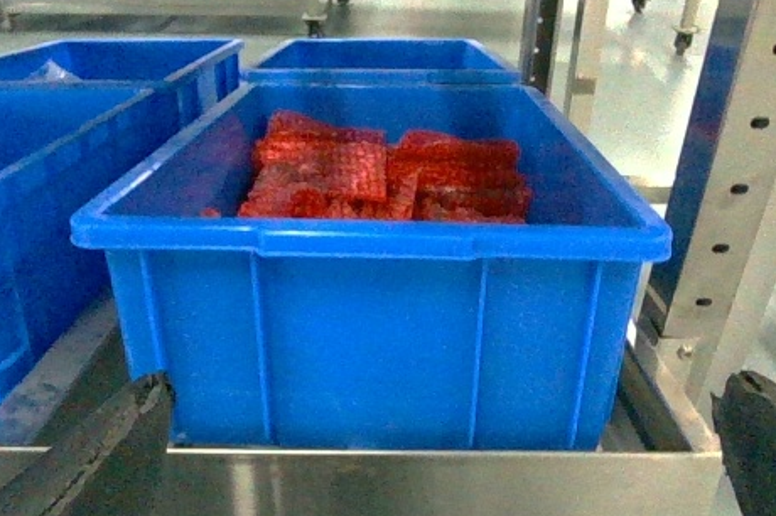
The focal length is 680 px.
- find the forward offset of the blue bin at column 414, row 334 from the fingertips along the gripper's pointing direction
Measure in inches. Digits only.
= 10
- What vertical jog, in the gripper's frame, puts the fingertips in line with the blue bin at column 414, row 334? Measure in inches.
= 7 down
